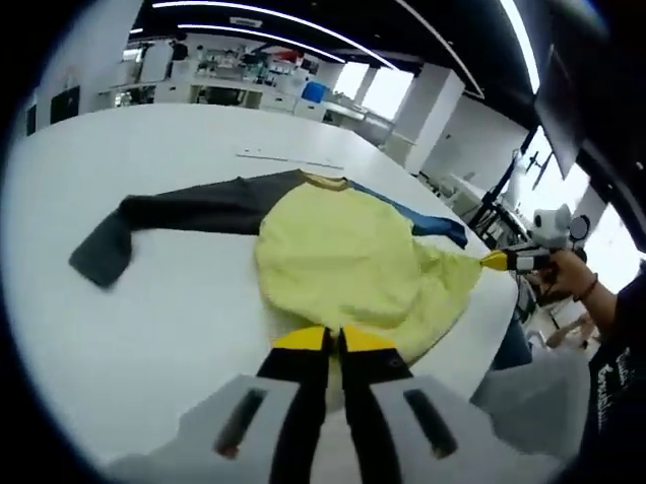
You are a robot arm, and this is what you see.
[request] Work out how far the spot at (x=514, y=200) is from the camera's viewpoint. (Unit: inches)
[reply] 24.3 in
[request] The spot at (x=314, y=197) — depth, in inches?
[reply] 14.9 in
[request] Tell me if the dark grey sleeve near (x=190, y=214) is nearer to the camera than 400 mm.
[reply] yes
